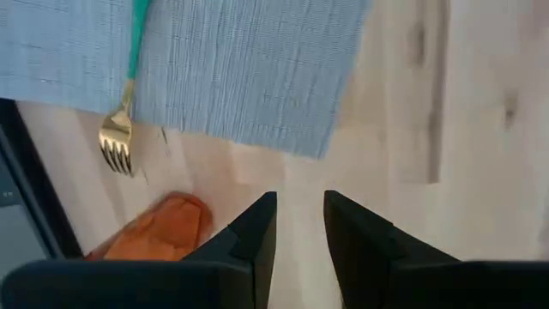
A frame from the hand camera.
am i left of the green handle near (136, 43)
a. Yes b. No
b
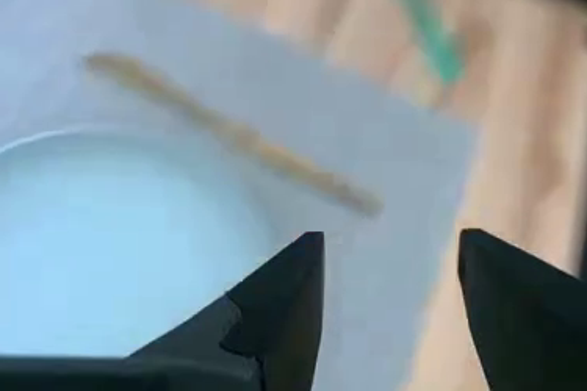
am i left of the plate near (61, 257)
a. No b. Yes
a
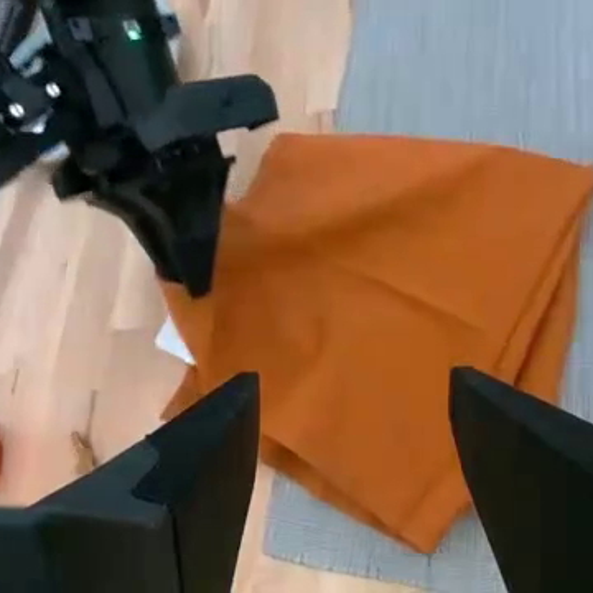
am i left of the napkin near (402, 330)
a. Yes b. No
a
